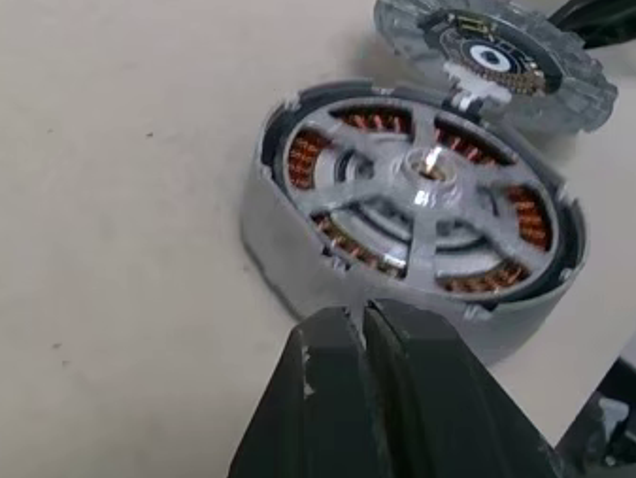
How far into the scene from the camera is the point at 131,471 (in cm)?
14.7

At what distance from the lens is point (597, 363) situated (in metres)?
0.204

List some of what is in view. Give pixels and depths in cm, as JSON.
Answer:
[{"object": "rotor", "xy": [429, 187], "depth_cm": 20.2}, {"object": "housing", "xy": [293, 231], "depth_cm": 17.9}]

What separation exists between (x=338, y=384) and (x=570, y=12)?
280 mm

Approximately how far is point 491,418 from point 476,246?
0.421ft

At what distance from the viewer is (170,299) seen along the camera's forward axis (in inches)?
7.02

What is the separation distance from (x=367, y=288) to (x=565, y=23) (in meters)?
0.193

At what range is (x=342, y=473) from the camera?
0.064 meters

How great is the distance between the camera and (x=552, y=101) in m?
0.247

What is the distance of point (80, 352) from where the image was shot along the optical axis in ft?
0.528

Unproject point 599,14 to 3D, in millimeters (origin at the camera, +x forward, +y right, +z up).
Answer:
(307, 113, 91)

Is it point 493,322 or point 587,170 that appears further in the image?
point 587,170

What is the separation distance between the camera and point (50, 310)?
0.166 m

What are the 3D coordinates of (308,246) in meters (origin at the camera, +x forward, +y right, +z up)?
(0.176, -0.002, -0.002)

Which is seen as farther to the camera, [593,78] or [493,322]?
[593,78]

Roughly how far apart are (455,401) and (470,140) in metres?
0.162

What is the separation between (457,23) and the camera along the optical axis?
261mm

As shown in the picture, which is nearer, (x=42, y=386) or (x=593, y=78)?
(x=42, y=386)
